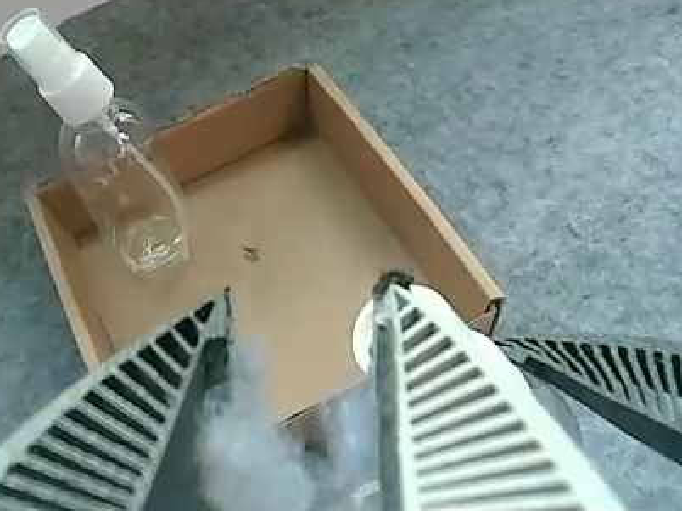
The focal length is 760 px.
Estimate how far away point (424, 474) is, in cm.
8.8
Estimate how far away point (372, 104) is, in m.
0.402
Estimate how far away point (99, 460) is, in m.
0.094
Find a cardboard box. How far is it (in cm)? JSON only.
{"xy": [294, 236], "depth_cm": 36.3}
